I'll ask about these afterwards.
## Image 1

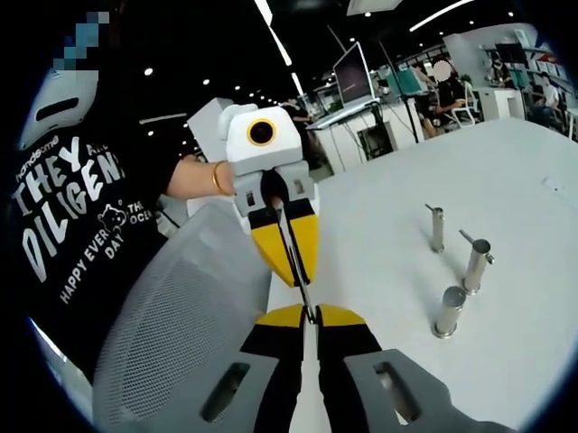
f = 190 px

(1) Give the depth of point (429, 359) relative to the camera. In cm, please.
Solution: 11.1 cm
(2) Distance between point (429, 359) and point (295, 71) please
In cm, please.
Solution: 547.5 cm
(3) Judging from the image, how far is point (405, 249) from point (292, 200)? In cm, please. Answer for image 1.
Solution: 18.3 cm
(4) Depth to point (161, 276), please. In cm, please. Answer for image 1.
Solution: 20.3 cm
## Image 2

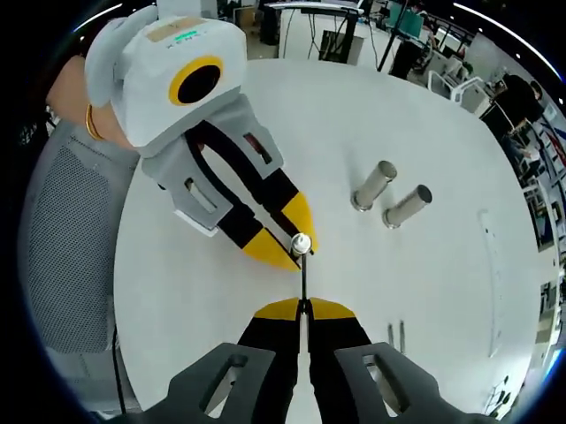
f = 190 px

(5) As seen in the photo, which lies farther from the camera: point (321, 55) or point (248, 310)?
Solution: point (321, 55)
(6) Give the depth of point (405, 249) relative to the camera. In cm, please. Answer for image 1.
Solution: 23.9 cm
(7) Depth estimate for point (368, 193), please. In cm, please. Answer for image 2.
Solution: 17.5 cm
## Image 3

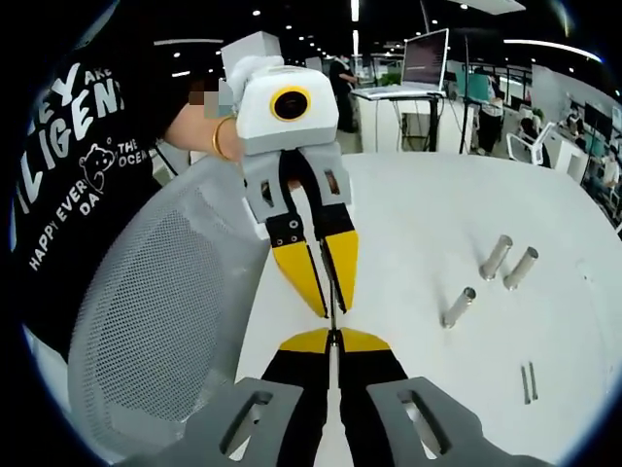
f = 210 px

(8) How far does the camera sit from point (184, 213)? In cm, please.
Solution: 22.6 cm
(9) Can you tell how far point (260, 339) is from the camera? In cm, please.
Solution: 20.6 cm
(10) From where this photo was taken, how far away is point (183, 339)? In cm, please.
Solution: 18.7 cm
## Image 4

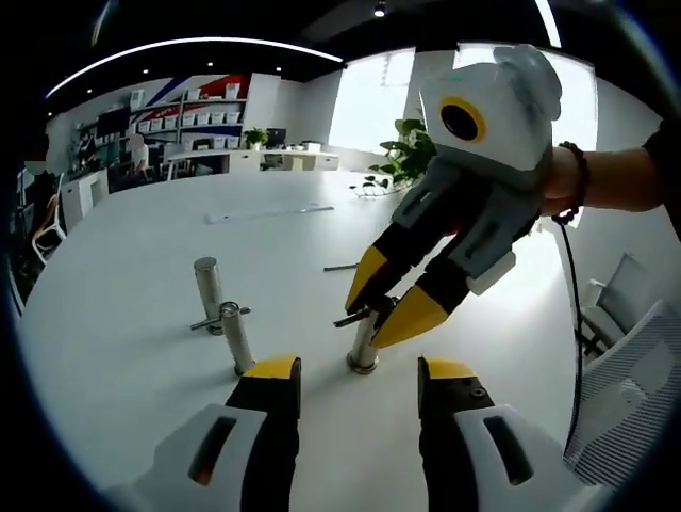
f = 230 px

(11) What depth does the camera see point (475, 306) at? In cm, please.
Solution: 27.1 cm
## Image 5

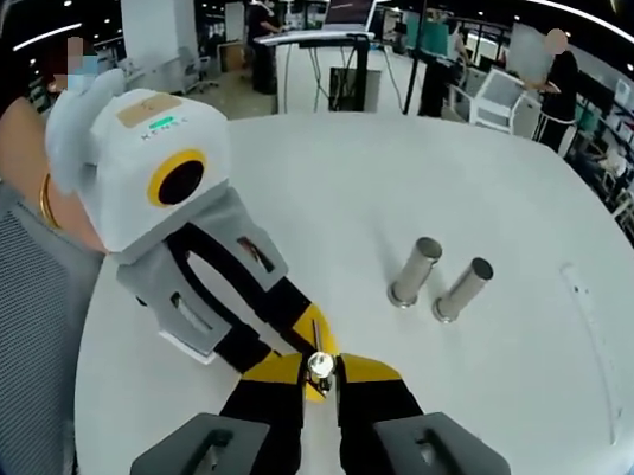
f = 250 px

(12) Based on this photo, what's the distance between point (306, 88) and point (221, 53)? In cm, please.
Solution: 302.8 cm
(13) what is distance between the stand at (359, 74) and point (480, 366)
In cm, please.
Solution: 82.5 cm
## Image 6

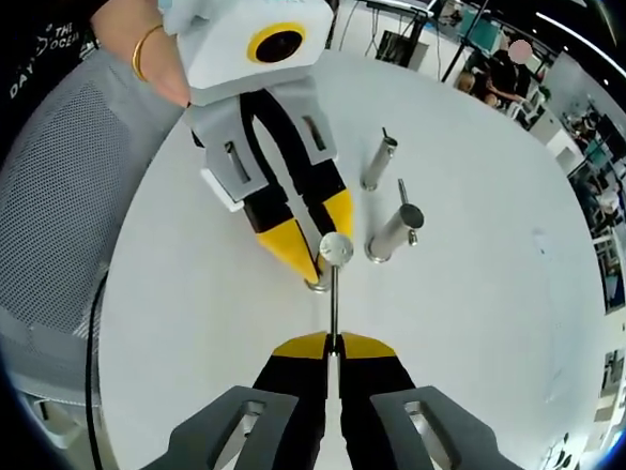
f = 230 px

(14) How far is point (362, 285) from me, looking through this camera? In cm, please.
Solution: 18.6 cm
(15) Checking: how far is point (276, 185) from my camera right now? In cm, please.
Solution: 12.6 cm
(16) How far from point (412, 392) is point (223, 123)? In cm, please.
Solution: 14.9 cm
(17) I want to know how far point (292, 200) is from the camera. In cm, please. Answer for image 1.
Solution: 16.2 cm
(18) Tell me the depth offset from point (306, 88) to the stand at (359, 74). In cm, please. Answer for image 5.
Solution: -98.8 cm
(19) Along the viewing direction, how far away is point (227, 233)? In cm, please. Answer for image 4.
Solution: 33.4 cm
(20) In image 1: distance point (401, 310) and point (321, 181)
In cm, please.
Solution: 48.1 cm
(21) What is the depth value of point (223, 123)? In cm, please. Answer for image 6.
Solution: 10.9 cm
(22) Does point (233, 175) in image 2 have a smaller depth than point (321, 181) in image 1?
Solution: yep
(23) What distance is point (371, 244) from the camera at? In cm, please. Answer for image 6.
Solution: 19.0 cm
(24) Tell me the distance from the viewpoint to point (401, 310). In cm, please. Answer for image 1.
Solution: 17.3 cm
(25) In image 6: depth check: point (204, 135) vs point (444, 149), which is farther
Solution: point (444, 149)
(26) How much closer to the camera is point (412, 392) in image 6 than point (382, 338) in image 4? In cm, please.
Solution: 7.6 cm
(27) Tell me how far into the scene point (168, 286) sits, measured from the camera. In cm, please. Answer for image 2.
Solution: 15.1 cm
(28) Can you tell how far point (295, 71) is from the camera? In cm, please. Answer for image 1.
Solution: 386.9 cm
